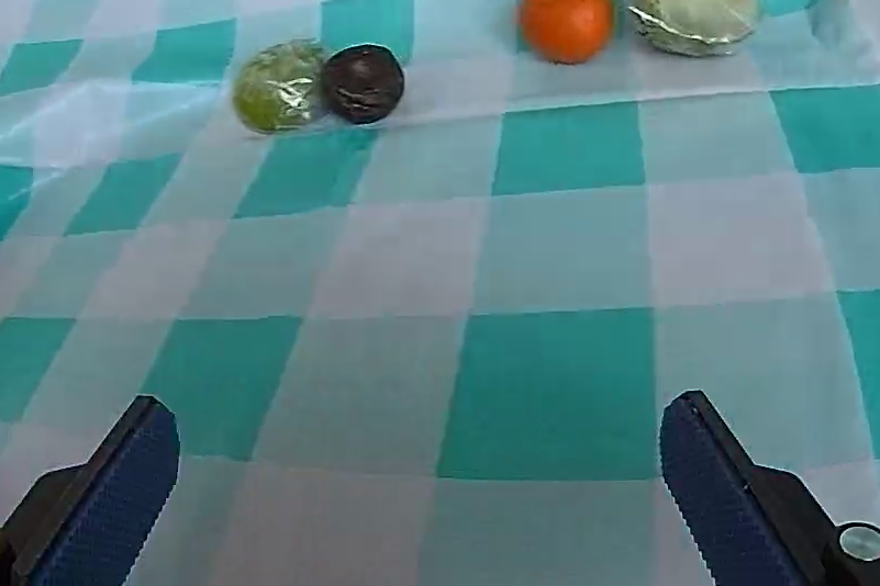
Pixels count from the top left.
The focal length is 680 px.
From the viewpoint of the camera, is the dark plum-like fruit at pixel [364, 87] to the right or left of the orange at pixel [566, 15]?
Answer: left
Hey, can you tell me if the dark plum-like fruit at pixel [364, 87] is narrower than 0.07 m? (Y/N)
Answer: Y
